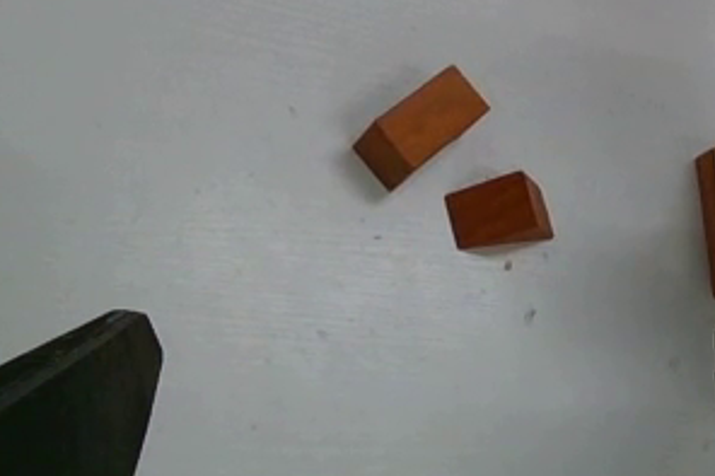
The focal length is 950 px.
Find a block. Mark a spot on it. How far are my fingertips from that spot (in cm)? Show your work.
Where the fingertips would meet: at (431, 329), depth ~ 14.9 cm
Block: at (448, 105), depth ~ 45.6 cm
Ahead = object depth - fingertip depth = 45.6 - 14.9 = 30.7 cm
Right of the fingertips ~ -0.4 cm
Down from the fingertips ~ -7.5 cm
Distance = sqrt(ahead**2 + right**2 + down**2) = sqrt(30.7**2 + (-0.4)**2 + (-7.5)**2) = 31.6 cm
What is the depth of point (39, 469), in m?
0.112
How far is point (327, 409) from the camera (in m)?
0.410
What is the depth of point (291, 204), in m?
0.435
